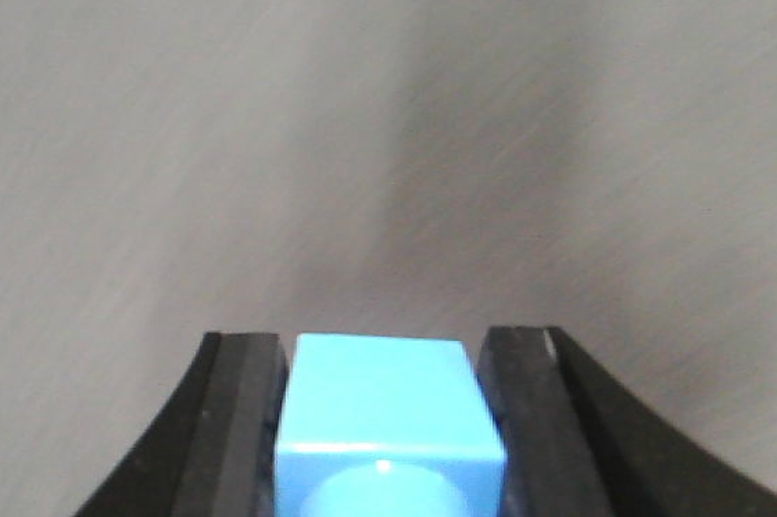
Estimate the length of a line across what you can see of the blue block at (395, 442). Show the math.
Real span ≈ 2.8 cm
Endpoints: (276, 442), (502, 442)
Apparent span = 502 - 276 = 226 px
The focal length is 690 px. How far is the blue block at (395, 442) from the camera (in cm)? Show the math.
Depth = focal length × real span / apparent span = 690 × 2.8 / 226 = 8.5 cm
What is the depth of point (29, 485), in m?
0.20
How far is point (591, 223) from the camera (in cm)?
20.2
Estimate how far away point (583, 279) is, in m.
0.20
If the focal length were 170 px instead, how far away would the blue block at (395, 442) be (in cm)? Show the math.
Depth = focal length × real span / apparent span = 170 × 2.8 / 226 = 2.1 cm
